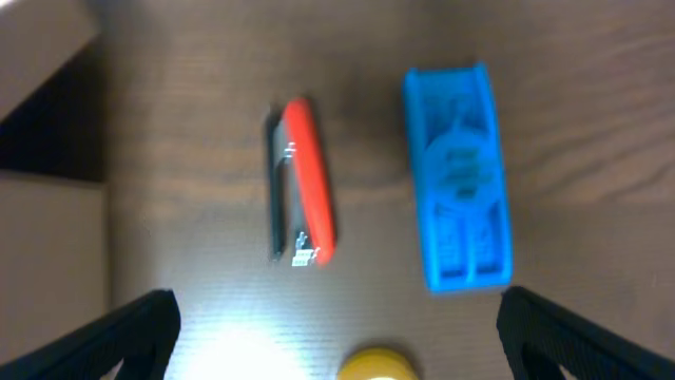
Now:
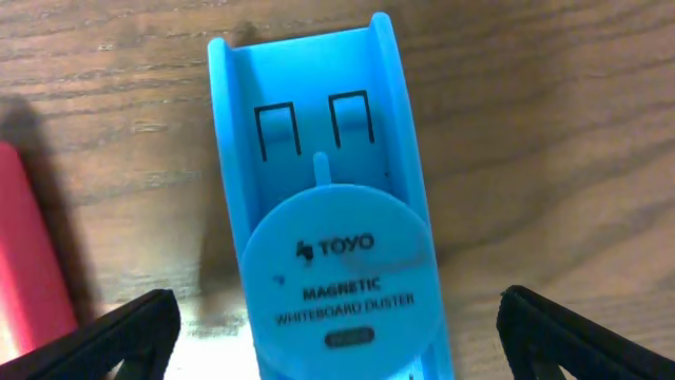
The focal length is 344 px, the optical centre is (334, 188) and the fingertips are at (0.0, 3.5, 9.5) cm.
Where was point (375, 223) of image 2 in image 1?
[477, 146]
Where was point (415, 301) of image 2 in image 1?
[491, 180]
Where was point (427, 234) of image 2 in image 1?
[497, 153]
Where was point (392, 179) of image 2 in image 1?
[484, 129]
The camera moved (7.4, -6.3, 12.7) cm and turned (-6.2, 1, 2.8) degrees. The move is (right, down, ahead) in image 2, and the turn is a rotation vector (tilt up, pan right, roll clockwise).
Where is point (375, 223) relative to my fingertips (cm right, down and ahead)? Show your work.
Match in image 1: (477, 146)
Lens distortion: small
Corrected for the turn = (477, 146) rotated by (6.2, -1, -2.8) degrees = (470, 101)
Disparity in y = 101 - 223 = -122 px
Pixels from centre = 101 - 188 = -87 px
Depth = (focal length · move down - pixels from centre · move ahead) / disparity = (344 · (-6.3) - (-87) · 12.7) / (-122) = (-2167.2 - (-1104.9)) / (-122) = -1062.3 / (-122) = 8.7 cm
Right of the camera = (x - centre x) · depth / focal length = (375 - 334) · 8.7 / 344 = 1.0 cm
Down from the camera = (y - centre y) · depth / focal length = (223 - 188) · 8.7 / 344 = 0.9 cm
From the fingertips = (right, down, depth) - fingertips = (1.0, 0.9, 8.7) - (0.0, 3.5, 9.5) = (1.0, -2.6, -0.8) cm
Is that point where the fingertips would close? no
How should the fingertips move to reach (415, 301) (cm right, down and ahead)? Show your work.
Match in image 1: (491, 180)
Lens distortion: small
Corrected for the turn = (491, 180) rotated by (6.2, -1, -2.8) degrees = (484, 135)
Disparity in y = 135 - 301 = -166 px
Pixels from centre = 135 - 188 = -53 px
Depth = (focal length · move down - pixels from centre · move ahead) / disparity = (344 · (-6.3) - (-53) · 12.7) / (-166) = (-2167.2 - (-673.1)) / (-166) = -1494.1 / (-166) = 9.0 cm
Right of the camera = (x - centre x) · depth / focal length = (415 - 334) · 9.0 / 344 = 2.1 cm
Down from the camera = (y - centre y) · depth / focal length = (301 - 188) · 9.0 / 344 = 3.0 cm
From the fingertips = (right, down, depth) - fingertips = (2.1, 3.0, 9.0) - (0.0, 3.5, 9.5) = (2.1, -0.5, -0.5) cm
Is that point where the fingertips would close? maybe
